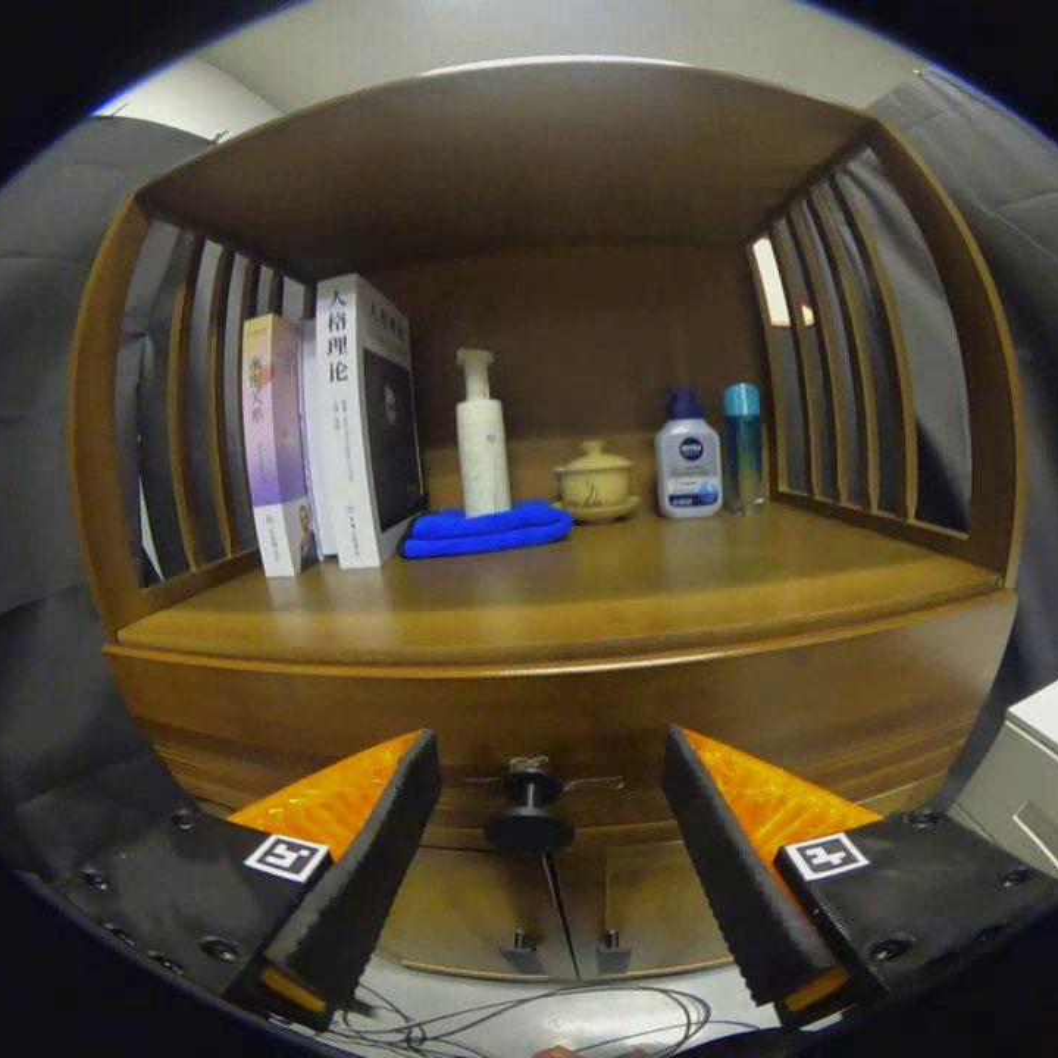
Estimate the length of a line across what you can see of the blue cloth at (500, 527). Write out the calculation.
Physical size ≈ 13.2 cm
Edges: (406, 538), (571, 519)
Size in the image = √((571 - 406)² + (538 - 519)²) = 166 px
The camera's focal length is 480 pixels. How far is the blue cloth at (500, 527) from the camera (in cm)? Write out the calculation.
Distance from the camera = focal length × physical size / size in the image = 480 × 13.2 / 166 = 38.2 cm
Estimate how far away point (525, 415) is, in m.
0.51
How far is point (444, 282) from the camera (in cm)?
47.3
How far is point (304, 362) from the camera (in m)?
0.34
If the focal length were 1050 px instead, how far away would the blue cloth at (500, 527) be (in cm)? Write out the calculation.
Distance from the camera = focal length × physical size / size in the image = 1050 × 13.2 / 166 = 83.5 cm
